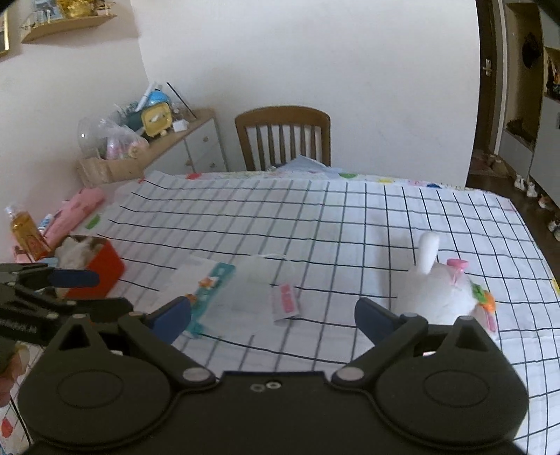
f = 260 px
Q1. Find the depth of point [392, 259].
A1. ~350 mm

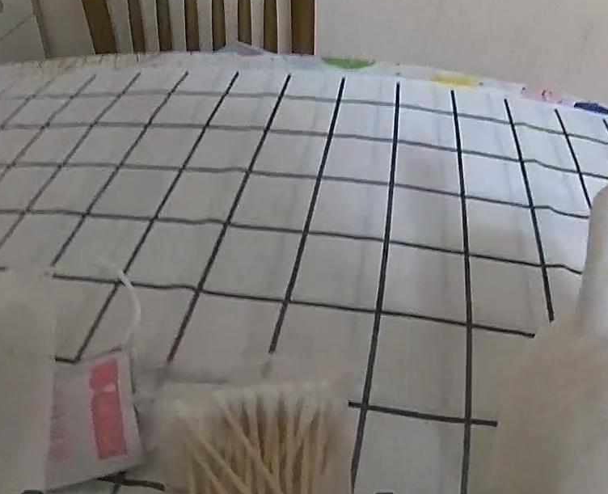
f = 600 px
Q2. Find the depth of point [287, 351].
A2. ~234 mm

